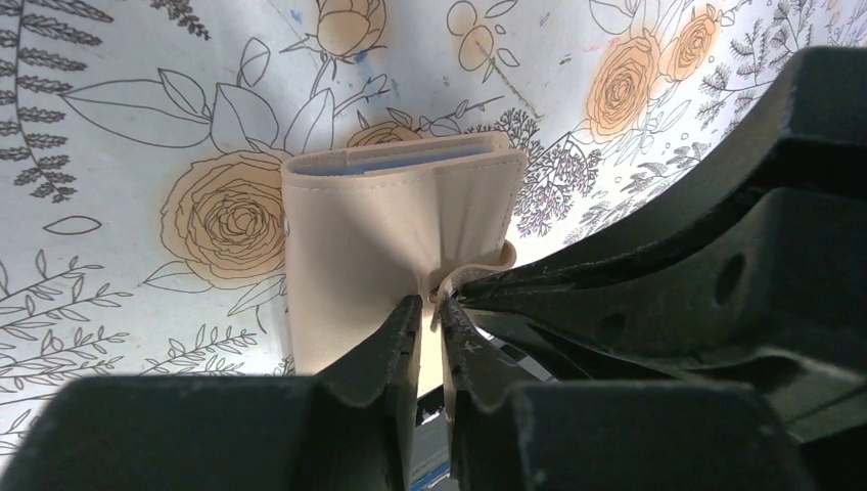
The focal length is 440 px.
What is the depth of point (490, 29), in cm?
12.5
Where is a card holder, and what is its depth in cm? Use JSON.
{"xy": [399, 209], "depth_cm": 11.9}
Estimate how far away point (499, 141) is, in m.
0.147
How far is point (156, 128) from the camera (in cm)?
9.3
